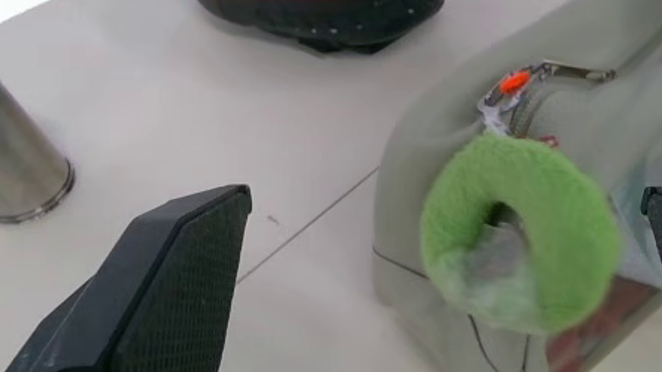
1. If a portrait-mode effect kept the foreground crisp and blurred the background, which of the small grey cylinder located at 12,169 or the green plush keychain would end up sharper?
the green plush keychain
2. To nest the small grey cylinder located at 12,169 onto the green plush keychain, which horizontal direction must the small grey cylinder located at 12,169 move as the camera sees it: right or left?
right
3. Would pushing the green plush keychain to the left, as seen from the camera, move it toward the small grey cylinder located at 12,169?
yes
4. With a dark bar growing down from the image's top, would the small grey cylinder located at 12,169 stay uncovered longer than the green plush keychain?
no
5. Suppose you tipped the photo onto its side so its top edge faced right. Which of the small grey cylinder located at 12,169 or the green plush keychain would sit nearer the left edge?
the green plush keychain
